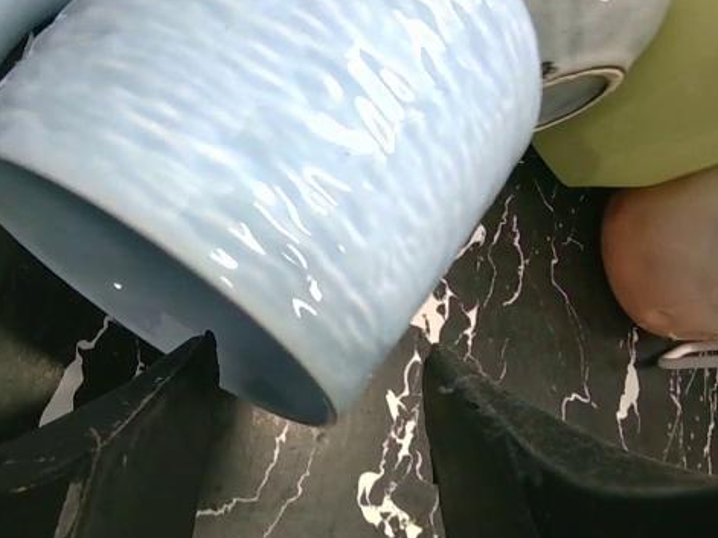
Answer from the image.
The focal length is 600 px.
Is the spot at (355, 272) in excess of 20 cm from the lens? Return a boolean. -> False
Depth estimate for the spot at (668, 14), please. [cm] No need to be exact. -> 20 cm
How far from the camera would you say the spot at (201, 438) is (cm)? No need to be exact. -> 13 cm
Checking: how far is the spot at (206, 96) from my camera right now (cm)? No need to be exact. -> 9 cm
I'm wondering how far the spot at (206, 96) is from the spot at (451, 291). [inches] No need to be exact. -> 6 in
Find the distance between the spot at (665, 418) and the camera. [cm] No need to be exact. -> 29 cm
